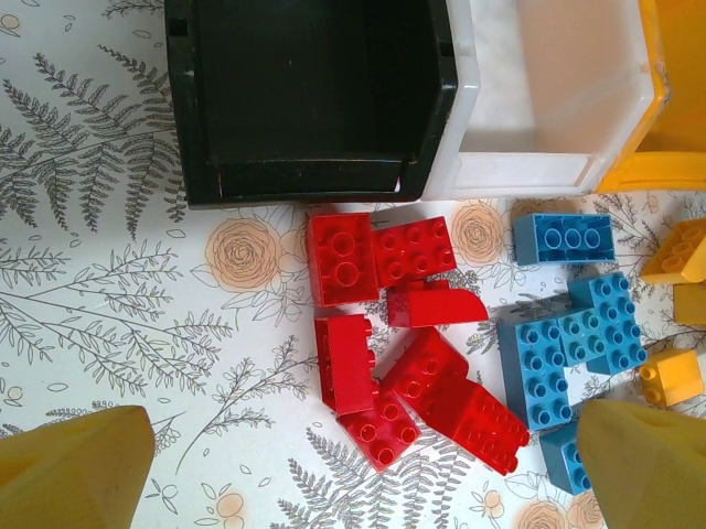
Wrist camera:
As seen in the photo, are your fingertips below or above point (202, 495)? The fingertips appear above point (202, 495) in the photo.
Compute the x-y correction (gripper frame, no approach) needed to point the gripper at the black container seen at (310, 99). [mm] You'd move 29mm to the left and 50mm up.
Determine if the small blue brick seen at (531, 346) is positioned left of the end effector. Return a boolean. False
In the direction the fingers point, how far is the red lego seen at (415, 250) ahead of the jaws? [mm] Roughly 152mm.
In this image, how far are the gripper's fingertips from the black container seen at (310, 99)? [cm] It measures 20.4cm.
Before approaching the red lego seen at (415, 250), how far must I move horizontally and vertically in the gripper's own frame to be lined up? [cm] Move the gripper 3.0cm to the right and 2.7cm down.
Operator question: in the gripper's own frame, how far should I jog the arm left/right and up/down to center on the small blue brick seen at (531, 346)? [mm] It's 104mm to the right and 86mm down.
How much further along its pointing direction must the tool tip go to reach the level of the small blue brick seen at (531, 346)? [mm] Roughly 144mm.
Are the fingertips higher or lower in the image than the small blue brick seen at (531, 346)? The fingertips are lower in the image.
